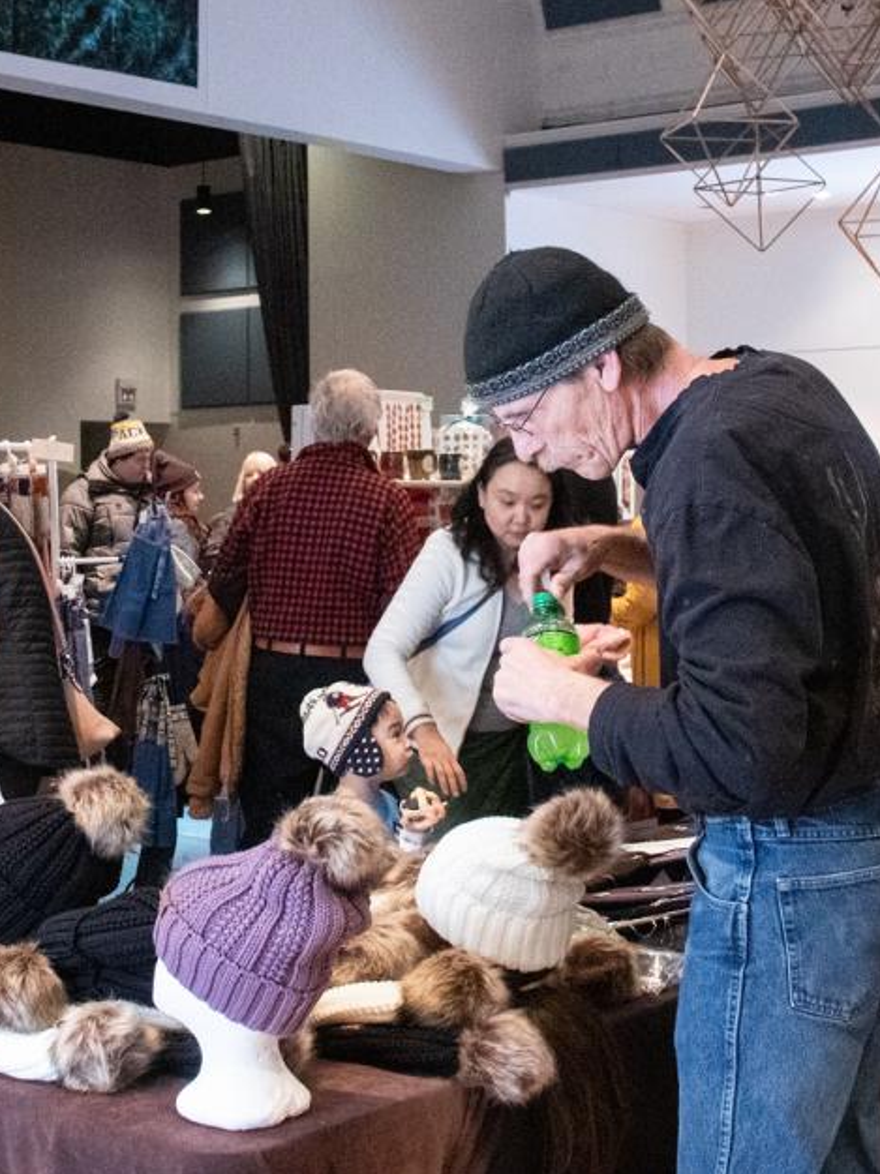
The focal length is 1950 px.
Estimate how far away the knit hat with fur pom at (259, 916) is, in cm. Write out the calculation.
Endpoints: (339, 796), (206, 1006)
Physical size ~ 27.3 cm
Size in the image = sqrt((339 - 206)**2 + (1006 - 796)**2) = 249 px
Depth = focal length * physical size / size in the image = 1950 * 27.3 / 249 = 213.8 cm
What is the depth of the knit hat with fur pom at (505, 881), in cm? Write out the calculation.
Endpoints: (421, 862), (614, 862)
Physical size ~ 24.5 cm
Size in the image = 614 - 421 = 193 px
Depth = focal length * physical size / size in the image = 1950 * 24.5 / 193 = 247.5 cm
